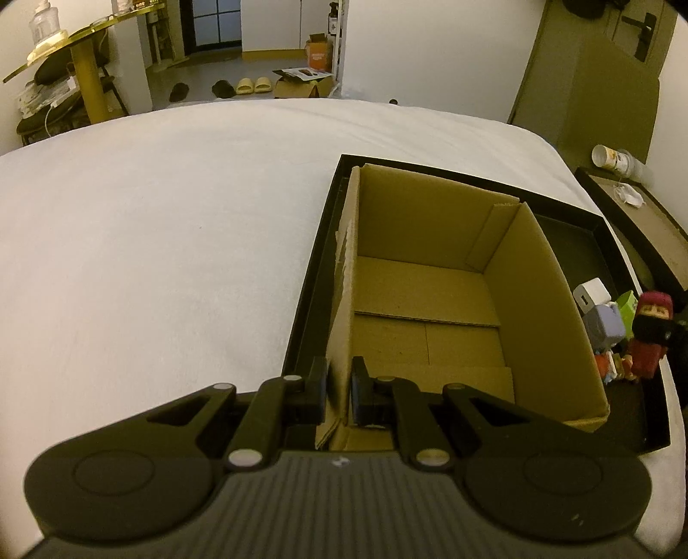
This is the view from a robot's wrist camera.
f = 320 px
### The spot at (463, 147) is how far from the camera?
About 0.478 m.

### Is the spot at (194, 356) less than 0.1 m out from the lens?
no

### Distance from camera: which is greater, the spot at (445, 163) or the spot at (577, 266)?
Looks like the spot at (445, 163).

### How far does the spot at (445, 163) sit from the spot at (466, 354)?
Estimated: 0.315 m.

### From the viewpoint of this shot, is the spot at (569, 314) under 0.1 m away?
no

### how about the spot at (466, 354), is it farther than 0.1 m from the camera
yes

